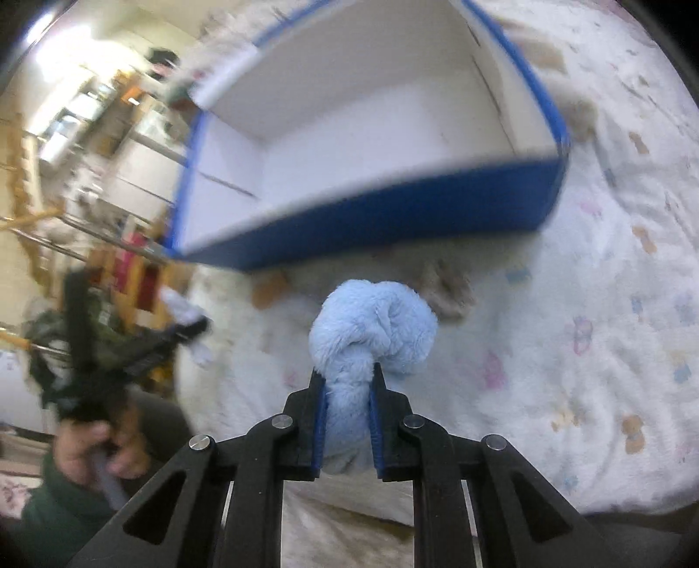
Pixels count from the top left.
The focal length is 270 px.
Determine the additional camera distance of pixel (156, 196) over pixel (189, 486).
190.6 centimetres.
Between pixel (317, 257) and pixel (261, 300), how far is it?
8.6 centimetres.
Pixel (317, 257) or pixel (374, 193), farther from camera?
Pixel (317, 257).
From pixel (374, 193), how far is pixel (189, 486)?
12.8 centimetres.
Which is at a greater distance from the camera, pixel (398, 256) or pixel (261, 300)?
Pixel (261, 300).
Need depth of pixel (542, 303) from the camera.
15.1 centimetres.
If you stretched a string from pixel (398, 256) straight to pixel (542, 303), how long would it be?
12.2 centimetres.
